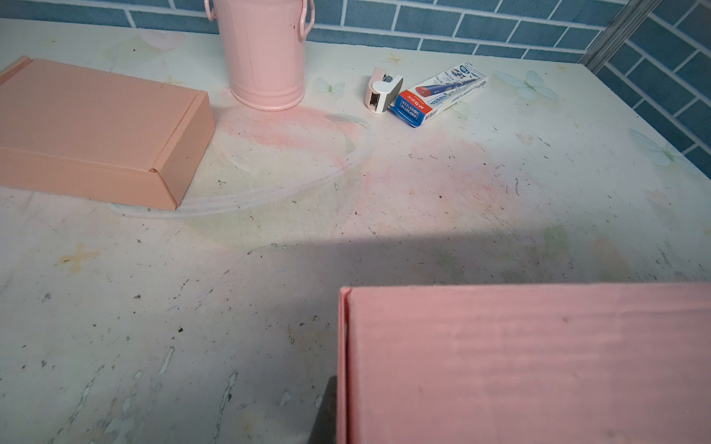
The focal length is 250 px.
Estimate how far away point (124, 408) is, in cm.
15.4
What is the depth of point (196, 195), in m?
0.23
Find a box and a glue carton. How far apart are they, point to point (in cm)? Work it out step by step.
Box: at (104, 136), depth ≈ 19.6 cm
Glue carton: at (443, 90), depth ≈ 36.7 cm
Difference in the image plane ≈ 35.8 cm
Depth difference = 36.7 − 19.6 = 17.1 cm
Straight-line distance = √(difference in the image plane² + depth difference²) = √(35.8² + 17.1²) = 39.7 cm
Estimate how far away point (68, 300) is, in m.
0.18
